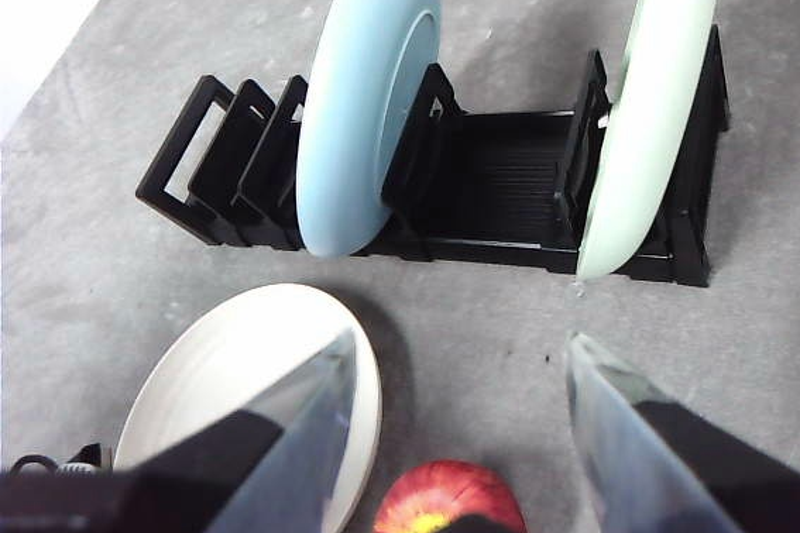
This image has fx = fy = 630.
In gripper coordinates, the offset from the fingertips to the plate @ x=377, y=47 is 4.0 cm left, 4.3 cm up and 20.0 cm forward.
The gap from the gripper tips to the apple @ x=440, y=491 is around 18.2 cm.
